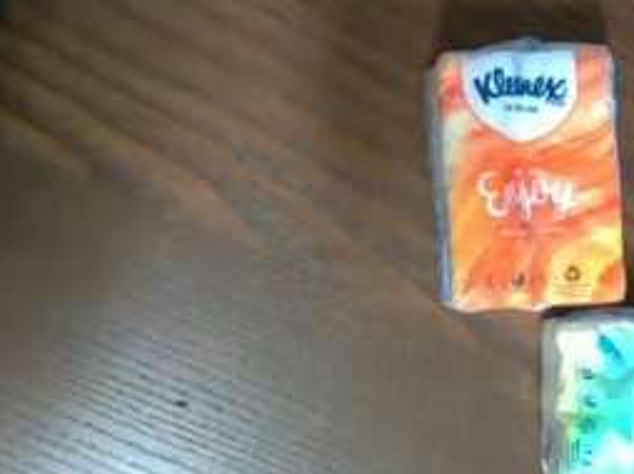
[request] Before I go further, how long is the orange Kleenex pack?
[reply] approx. 8cm
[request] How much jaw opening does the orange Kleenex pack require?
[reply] approx. 5cm
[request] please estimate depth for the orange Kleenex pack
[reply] approx. 23cm
